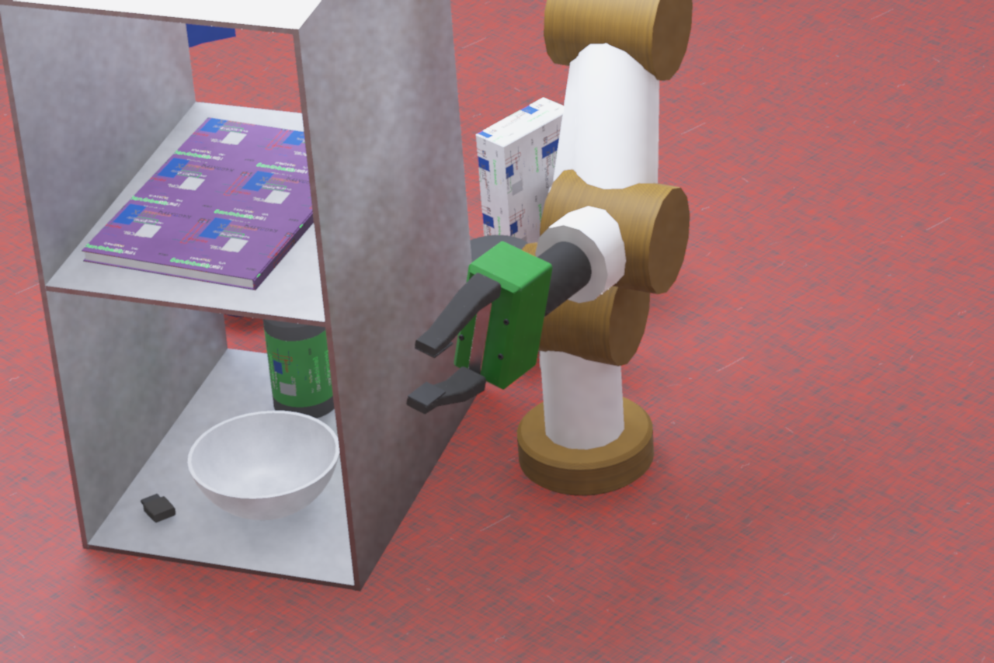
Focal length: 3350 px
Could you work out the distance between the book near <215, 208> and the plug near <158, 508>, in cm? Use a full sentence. Measured in 3D, the distance from the book near <215, 208> to the plug near <158, 508> is 28 centimeters.
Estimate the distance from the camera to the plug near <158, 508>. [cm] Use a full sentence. In this image, the depth of the plug near <158, 508> is roughly 295 centimeters.
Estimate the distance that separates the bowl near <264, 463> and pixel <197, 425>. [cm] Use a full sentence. The direct distance between the bowl near <264, 463> and pixel <197, 425> works out to 11 centimeters.
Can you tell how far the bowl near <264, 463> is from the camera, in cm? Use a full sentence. The bowl near <264, 463> has a depth from the camera of 299 centimeters.
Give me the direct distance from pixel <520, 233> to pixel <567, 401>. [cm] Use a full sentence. A string stretched from pixel <520, 233> to pixel <567, 401> would measure 31 centimeters.
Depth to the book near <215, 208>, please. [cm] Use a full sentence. The book near <215, 208> sits 285 centimeters from the camera.
